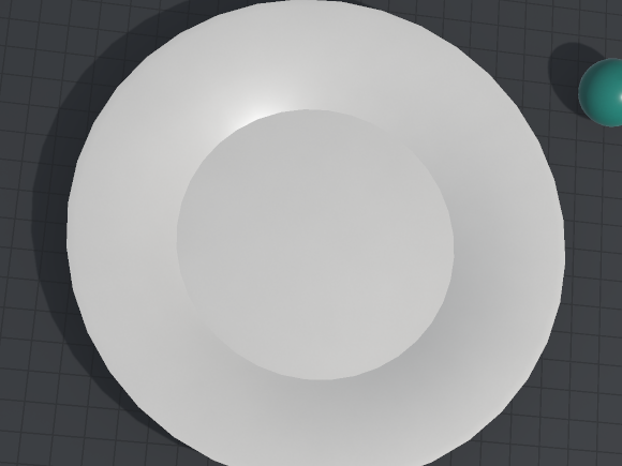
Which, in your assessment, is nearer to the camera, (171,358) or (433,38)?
(171,358)

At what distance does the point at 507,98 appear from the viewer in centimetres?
65.2

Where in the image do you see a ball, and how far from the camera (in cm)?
(612, 92), 64.9 cm

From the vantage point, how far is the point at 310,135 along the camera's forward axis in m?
0.65

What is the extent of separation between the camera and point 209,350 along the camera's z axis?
0.62 meters

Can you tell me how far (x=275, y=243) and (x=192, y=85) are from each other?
0.07 m

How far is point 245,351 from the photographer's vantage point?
624mm

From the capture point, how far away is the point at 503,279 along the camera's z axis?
63.8cm

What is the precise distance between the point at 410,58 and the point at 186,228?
108mm

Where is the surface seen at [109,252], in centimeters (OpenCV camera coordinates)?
(-7.2, 0.7, 61.8)

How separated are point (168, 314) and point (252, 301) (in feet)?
0.10

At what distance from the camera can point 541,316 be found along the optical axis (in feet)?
2.07

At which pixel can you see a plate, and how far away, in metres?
[315,242], 0.639 metres

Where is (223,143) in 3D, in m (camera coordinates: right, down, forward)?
(-0.033, -0.034, 0.644)

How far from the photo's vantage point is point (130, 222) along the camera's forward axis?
0.62 m

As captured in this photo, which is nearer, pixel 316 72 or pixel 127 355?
pixel 127 355

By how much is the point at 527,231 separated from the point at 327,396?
0.10 metres

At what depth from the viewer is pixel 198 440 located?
0.60 meters
